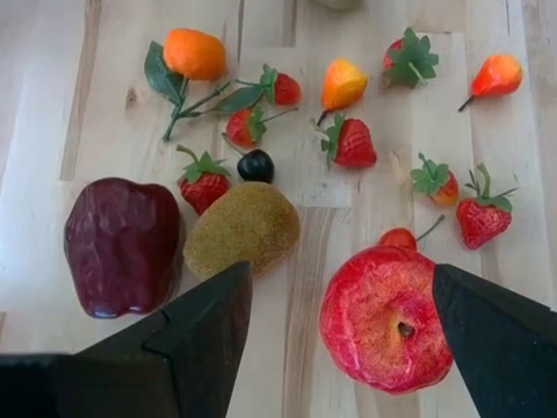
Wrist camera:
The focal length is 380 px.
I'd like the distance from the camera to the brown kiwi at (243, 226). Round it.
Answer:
About 0.21 m.
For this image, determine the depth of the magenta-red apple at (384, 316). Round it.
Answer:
I'd say 0.18 m.
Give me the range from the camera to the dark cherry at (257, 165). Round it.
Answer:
I'd say 0.26 m.
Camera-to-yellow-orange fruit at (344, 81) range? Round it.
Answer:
Maybe 0.25 m.
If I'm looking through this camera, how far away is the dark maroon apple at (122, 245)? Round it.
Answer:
Its depth is about 0.22 m.
